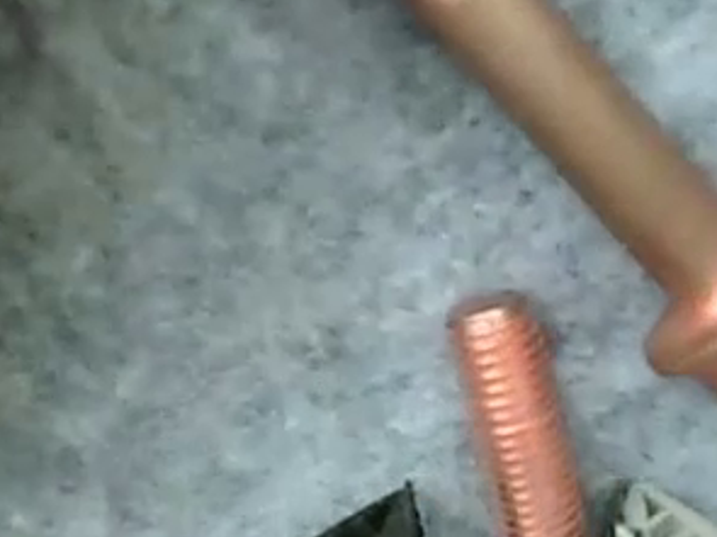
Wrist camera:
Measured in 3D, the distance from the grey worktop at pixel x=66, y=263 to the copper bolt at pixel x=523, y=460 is 2.0 inches.
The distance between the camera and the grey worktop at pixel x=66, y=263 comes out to 4.6 inches.
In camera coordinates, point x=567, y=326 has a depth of 4.4 inches.
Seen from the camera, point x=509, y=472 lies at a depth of 4.3 inches.
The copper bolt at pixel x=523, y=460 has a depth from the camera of 4.3 inches.
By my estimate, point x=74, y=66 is 4.4 inches from the camera.
